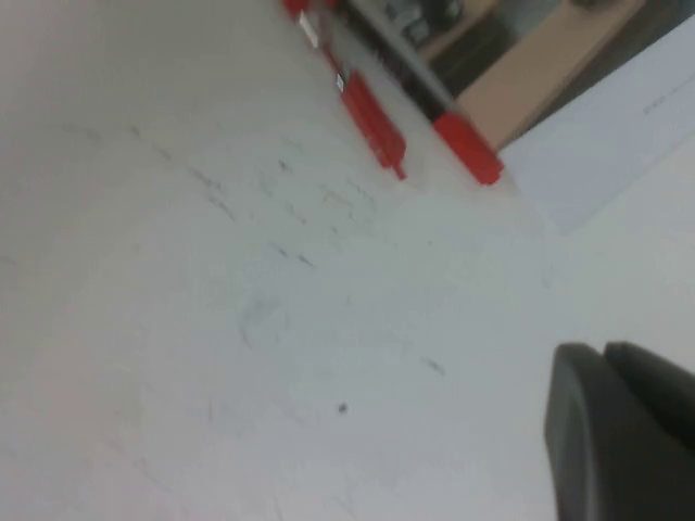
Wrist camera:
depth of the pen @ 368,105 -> Approximately 31.5 centimetres.
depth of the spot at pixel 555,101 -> Approximately 33.3 centimetres.
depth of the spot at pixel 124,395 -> Approximately 28.3 centimetres.
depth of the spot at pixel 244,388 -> Approximately 29.0 centimetres.
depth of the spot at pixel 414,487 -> Approximately 29.4 centimetres.
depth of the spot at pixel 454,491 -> Approximately 29.7 centimetres.
